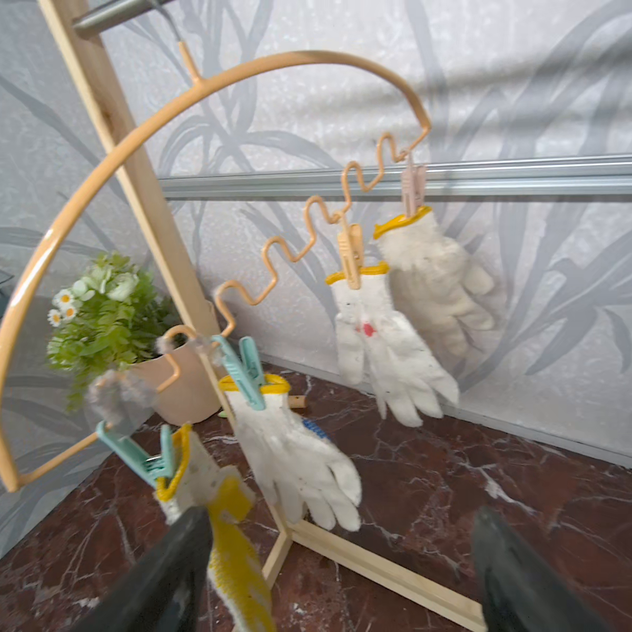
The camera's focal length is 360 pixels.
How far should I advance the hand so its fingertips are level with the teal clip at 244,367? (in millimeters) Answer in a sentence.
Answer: Counting only the direction the gripper points, the teal clip at 244,367 is ahead of the jaw tips by 152 millimeters.
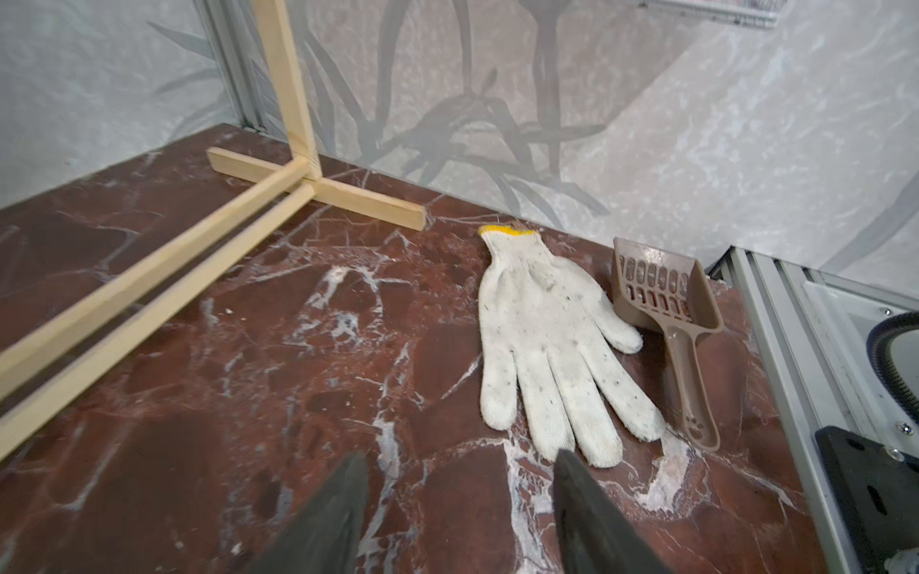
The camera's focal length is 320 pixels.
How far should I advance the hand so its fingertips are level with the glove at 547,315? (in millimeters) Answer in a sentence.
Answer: Counting only the direction the gripper points, the glove at 547,315 is ahead of the jaw tips by 179 millimeters.
